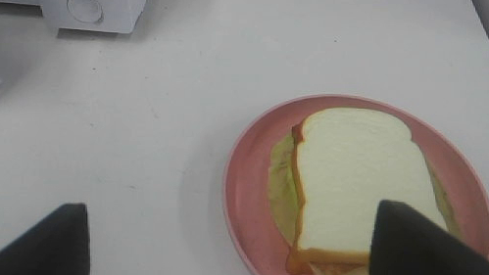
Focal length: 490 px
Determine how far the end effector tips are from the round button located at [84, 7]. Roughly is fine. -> 431 millimeters from the fingertips.
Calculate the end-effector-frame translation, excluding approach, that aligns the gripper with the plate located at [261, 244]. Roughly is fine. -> The move is 27 millimeters right and 157 millimeters down.
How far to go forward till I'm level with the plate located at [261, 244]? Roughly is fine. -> That'd be 210 millimeters.
